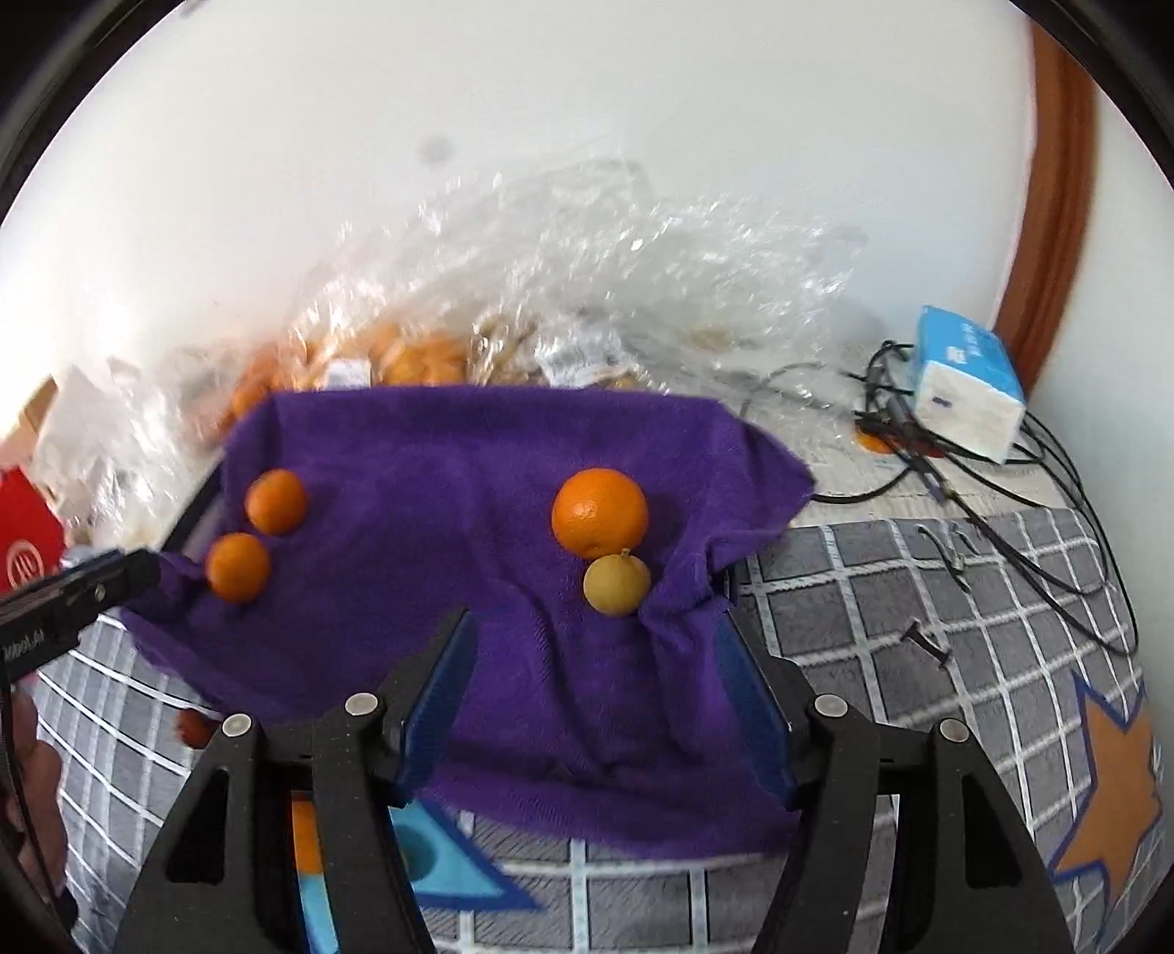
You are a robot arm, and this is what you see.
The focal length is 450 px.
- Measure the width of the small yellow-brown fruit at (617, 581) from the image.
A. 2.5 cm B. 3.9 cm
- A. 2.5 cm
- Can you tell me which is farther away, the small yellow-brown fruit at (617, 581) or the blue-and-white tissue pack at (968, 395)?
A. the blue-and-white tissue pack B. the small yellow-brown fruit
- A. the blue-and-white tissue pack
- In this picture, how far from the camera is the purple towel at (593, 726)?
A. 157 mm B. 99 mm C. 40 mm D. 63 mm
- A. 157 mm
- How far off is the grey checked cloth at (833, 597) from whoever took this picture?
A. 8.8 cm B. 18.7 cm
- B. 18.7 cm
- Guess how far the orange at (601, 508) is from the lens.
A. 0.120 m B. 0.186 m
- B. 0.186 m
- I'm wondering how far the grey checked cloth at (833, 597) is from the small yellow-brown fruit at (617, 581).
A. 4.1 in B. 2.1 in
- A. 4.1 in
